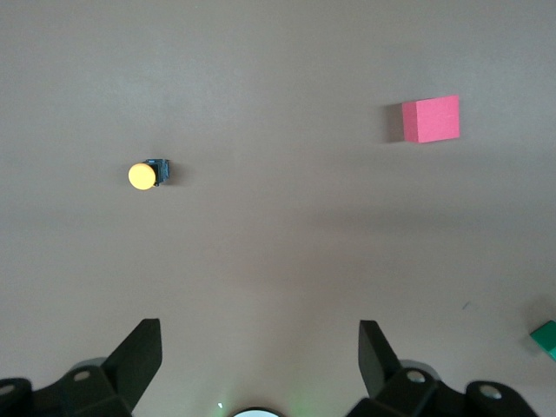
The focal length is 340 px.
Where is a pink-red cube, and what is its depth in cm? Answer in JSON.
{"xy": [431, 119], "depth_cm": 47.6}
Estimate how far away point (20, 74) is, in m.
0.524
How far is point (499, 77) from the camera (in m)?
0.514
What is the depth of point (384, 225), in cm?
58.2
